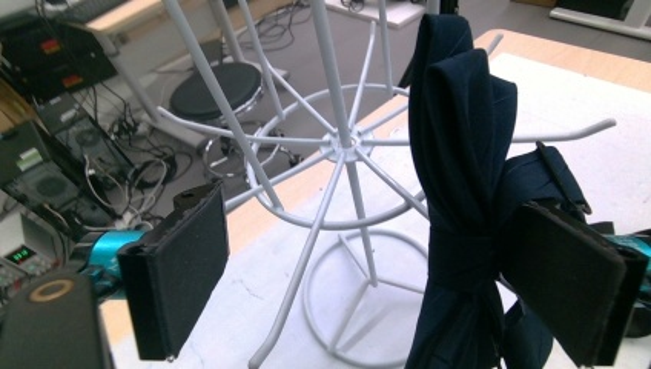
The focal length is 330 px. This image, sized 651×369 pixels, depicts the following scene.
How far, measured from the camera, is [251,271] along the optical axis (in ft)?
1.191

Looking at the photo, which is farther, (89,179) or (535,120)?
(89,179)

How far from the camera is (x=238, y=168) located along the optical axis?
137.1 cm

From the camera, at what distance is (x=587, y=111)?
0.428 m

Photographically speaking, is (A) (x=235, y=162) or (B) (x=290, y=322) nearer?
(B) (x=290, y=322)

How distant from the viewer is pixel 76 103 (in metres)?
1.378

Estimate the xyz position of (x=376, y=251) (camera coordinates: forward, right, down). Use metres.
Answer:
(0.352, 0.054, 0.070)

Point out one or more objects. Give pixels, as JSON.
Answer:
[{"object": "navy bow tie", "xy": [461, 177]}]

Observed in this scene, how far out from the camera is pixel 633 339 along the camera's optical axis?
26.2 centimetres

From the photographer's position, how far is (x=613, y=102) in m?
0.429

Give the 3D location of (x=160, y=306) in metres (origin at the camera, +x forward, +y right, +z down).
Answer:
(0.064, -0.032, 0.024)

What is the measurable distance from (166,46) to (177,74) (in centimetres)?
61.2

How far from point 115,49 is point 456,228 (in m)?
1.680

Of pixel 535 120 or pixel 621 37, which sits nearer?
pixel 535 120

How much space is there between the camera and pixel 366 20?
2153mm

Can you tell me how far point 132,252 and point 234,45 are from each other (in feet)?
6.216

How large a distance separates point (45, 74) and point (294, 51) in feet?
5.151

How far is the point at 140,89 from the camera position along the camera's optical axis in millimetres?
1550
